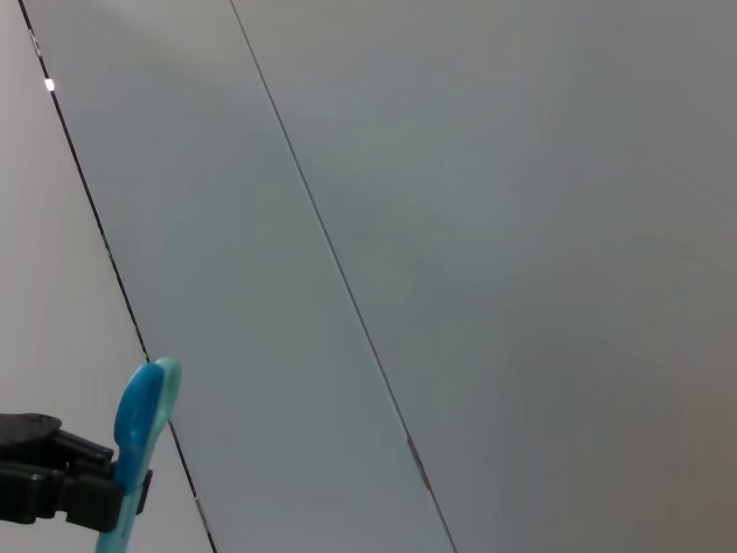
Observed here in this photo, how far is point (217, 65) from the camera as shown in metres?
0.724

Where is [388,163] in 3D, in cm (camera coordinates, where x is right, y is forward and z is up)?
(1.7, 58.4, 9.3)

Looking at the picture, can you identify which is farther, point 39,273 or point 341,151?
point 39,273

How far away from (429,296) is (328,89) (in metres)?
0.204

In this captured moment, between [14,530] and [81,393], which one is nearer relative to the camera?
[14,530]

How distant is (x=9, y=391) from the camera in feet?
2.686

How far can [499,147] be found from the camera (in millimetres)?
509

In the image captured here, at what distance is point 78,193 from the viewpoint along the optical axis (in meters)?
0.956

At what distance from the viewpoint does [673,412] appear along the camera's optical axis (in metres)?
0.453

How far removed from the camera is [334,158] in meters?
0.628

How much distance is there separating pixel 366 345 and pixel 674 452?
27.4cm

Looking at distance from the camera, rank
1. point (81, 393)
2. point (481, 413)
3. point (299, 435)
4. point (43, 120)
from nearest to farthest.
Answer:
point (481, 413), point (299, 435), point (81, 393), point (43, 120)

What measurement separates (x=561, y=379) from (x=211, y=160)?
17.41 inches

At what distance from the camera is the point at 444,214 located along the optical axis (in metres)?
0.552

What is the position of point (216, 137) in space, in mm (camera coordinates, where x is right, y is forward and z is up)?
(-159, 745, 146)

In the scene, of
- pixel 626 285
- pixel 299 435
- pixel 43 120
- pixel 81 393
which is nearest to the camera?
pixel 626 285

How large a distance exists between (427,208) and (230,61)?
11.12 inches

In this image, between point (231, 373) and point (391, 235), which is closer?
point (391, 235)

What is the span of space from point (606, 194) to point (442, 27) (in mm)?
178

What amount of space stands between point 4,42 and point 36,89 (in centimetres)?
7.6

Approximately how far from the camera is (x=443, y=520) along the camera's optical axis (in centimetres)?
60.9

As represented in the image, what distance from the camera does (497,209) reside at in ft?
1.699

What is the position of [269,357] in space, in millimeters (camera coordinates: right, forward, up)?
(-104, 745, -86)
